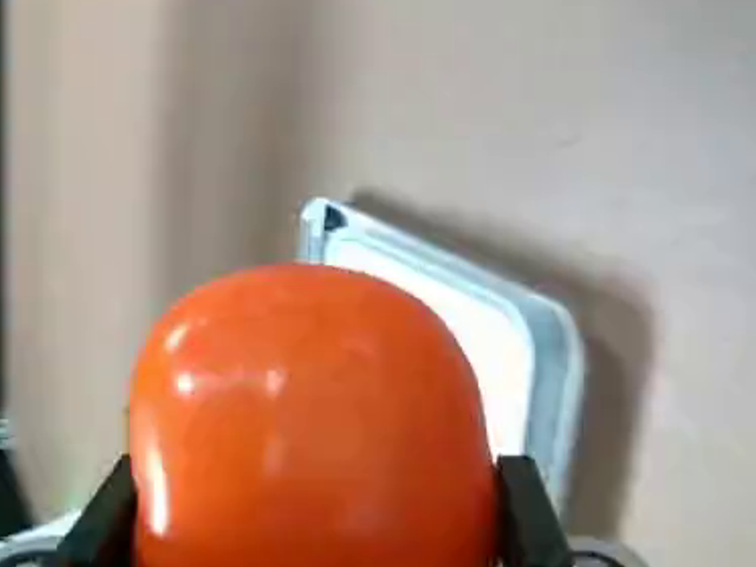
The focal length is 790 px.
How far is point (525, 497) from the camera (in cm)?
12.5
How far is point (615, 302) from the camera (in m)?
0.29
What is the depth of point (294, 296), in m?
0.13
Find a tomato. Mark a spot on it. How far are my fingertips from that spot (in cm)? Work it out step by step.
Where the fingertips would meet: pixel (332, 478), depth ~ 15.6 cm
Tomato: pixel (313, 454), depth ~ 11.8 cm
Forward = object depth - fingertip depth = 11.8 - 15.6 = -3.8 cm
Right of the fingertips ~ -0.1 cm
Down from the fingertips ~ -1.7 cm
Distance = sqrt(forward**2 + right**2 + down**2) = sqrt((-3.8)**2 + (-0.1)**2 + (-1.7)**2) = 4.2 cm
